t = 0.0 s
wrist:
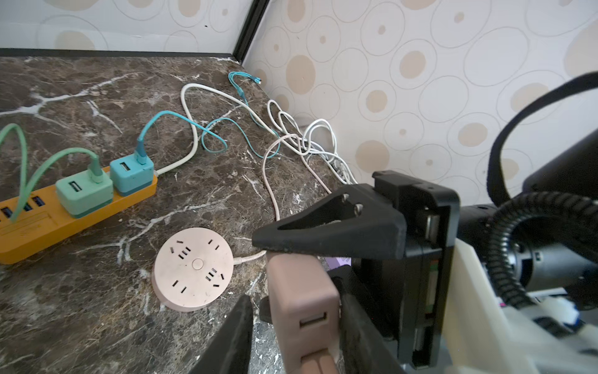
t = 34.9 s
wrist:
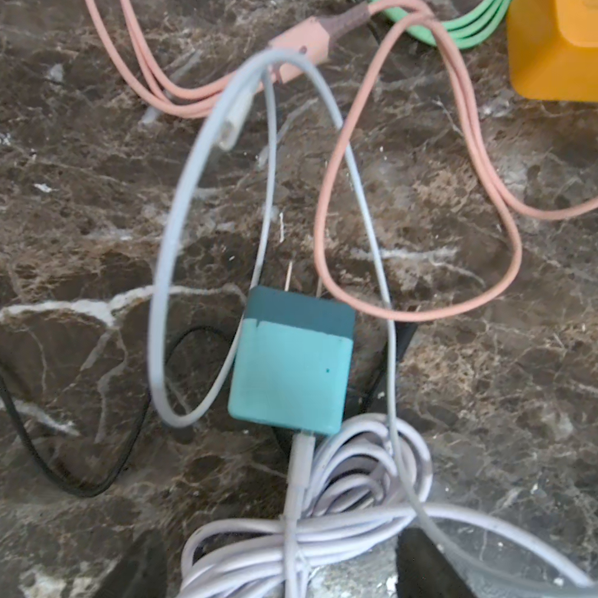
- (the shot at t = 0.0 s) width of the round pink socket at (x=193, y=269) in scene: 9.9 cm
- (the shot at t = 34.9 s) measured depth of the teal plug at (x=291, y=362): 13.9 cm
